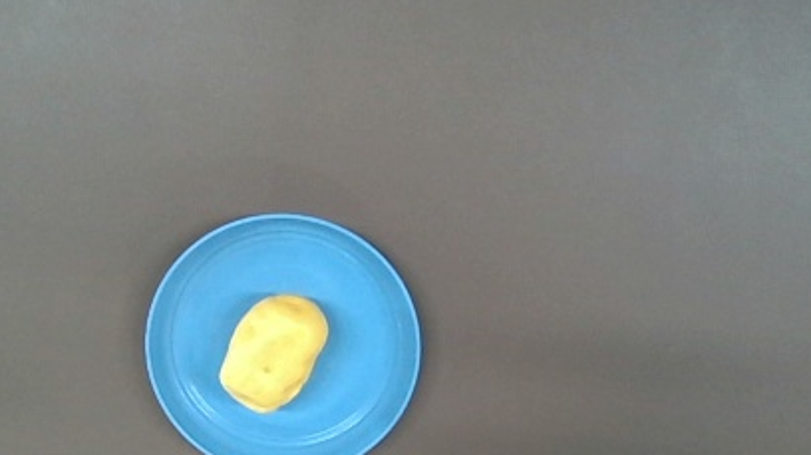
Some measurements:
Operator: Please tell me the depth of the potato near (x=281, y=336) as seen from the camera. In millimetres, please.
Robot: Roughly 530 mm from the viewpoint.
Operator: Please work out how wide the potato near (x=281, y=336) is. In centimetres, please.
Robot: Roughly 5.8 cm.
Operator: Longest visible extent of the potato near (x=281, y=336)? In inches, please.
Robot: I'd put the potato near (x=281, y=336) at 3.4 in.
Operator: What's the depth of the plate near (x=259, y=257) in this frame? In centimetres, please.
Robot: Its depth is about 56.1 cm.
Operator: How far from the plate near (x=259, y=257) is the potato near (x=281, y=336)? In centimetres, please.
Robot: Close to 6.8 cm.
